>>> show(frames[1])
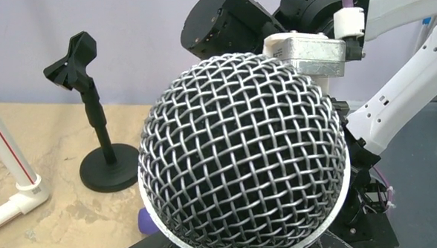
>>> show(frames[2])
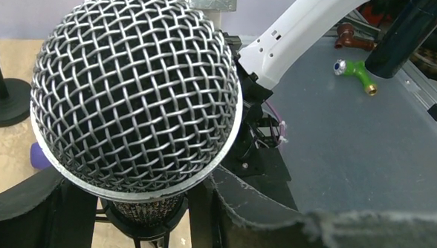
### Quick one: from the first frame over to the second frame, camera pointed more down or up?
down

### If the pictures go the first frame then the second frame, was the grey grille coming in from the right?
yes

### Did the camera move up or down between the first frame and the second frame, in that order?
down

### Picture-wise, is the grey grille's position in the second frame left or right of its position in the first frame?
left

